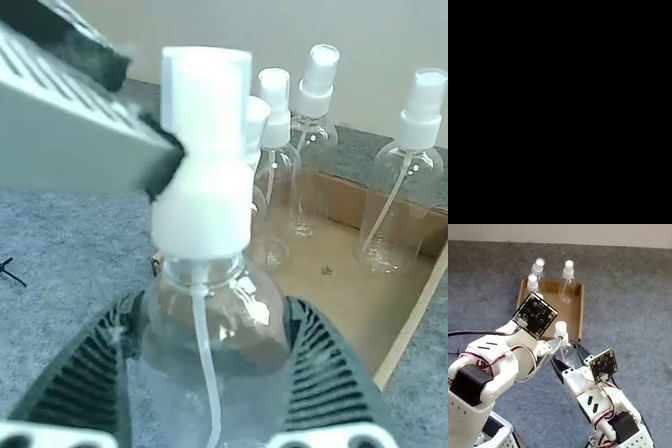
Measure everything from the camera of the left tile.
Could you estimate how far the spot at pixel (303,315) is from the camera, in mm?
107 millimetres
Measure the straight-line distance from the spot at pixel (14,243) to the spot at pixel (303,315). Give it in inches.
12.4 inches
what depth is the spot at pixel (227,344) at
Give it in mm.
101 millimetres
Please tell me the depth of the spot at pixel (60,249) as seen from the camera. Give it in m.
0.345 metres
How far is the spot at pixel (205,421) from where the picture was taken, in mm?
113 millimetres
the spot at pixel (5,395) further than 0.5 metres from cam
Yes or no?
No
